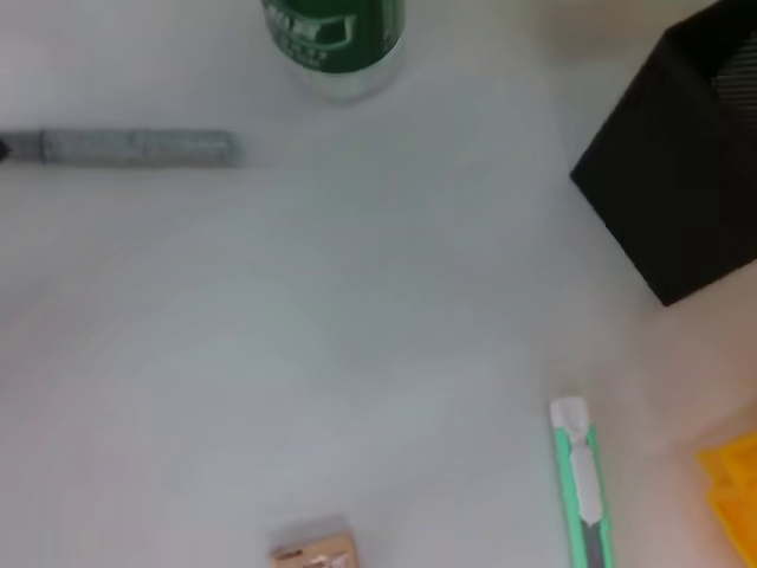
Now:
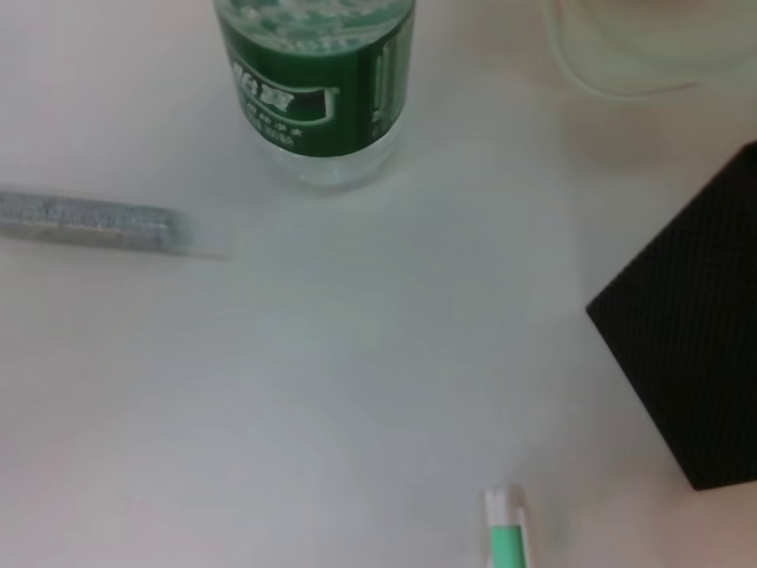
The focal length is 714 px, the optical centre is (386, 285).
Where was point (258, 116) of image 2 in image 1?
[290, 46]
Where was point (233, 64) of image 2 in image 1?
[267, 6]
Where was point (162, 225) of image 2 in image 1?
[223, 145]
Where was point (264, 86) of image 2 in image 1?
[295, 21]
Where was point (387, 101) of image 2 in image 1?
[393, 20]
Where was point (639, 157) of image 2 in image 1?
[606, 44]
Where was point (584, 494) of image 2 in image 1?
[577, 318]
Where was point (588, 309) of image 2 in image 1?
[572, 175]
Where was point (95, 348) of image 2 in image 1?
[184, 248]
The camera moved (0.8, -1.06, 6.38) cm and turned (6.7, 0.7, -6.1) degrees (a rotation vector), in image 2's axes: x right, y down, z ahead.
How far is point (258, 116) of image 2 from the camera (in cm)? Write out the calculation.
Match in image 1: (290, 46)
Lens distortion: small
With the camera's turn undone = (290, 46) rotated by (-6.7, -0.7, 6.1) degrees = (305, 126)
Parallax in x = 305 - 258 = 47 px
Pixels from centre = 305 - 386 = -81 px
Depth = (focal length * move right - pixels from centre * move ahead) / parallax = (714 * 0.8 - (-81) * 6.38) / 47 = (571.2 - (-516.78)) / 47 = 1087.98 / 47 = 23.1 cm
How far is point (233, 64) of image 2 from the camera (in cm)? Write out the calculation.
Match in image 1: (267, 6)
Lens distortion: small
With the camera's turn undone = (267, 6) rotated by (-6.7, -0.7, 6.1) degrees = (288, 87)
Parallax in x = 288 - 233 = 55 px
Pixels from centre = 288 - 386 = -98 px
Depth = (focal length * move right - pixels from centre * move ahead) / parallax = (714 * 0.8 - (-98) * 6.38) / 55 = (571.2 - (-625.24)) / 55 = 1196.44 / 55 = 21.8 cm
